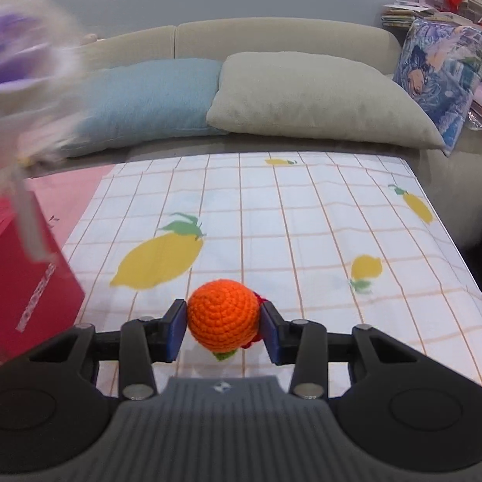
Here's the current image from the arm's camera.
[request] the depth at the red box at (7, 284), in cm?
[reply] 15.4 cm
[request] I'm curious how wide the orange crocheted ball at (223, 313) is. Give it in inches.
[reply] 1.5 in
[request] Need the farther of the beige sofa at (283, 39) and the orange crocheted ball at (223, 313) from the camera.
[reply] The beige sofa
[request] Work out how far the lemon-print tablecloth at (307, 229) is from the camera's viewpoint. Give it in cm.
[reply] 30.9 cm
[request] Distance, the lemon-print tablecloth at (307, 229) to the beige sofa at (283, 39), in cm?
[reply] 100.9 cm
